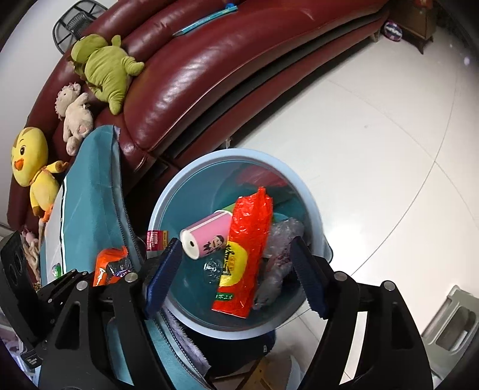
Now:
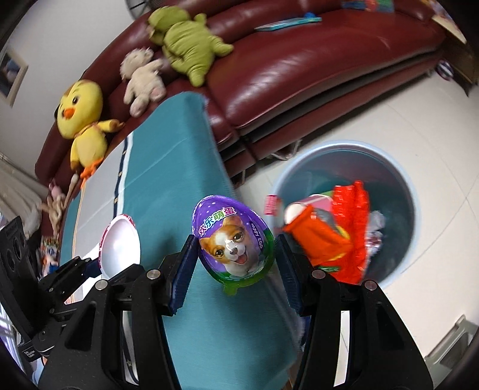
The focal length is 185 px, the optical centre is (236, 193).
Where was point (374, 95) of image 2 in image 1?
[305, 73]
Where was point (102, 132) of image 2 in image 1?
[51, 174]
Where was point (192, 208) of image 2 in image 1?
[90, 254]
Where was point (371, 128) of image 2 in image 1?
[309, 109]
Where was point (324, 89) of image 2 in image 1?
[235, 84]
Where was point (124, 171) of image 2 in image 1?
[63, 216]
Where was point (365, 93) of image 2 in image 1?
[292, 74]
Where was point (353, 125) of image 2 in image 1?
[288, 110]
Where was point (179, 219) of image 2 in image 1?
[86, 263]
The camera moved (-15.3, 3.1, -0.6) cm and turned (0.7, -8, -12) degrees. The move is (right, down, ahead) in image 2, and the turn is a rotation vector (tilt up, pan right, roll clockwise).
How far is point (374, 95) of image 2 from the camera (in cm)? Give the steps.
Match in image 1: (305, 73)
Lens distortion: too large to triangulate
Depth by eye: about 54.3 cm
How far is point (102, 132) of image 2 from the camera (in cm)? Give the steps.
Match in image 1: (51, 174)
Lens distortion: too large to triangulate
Depth by eye: about 73.5 cm
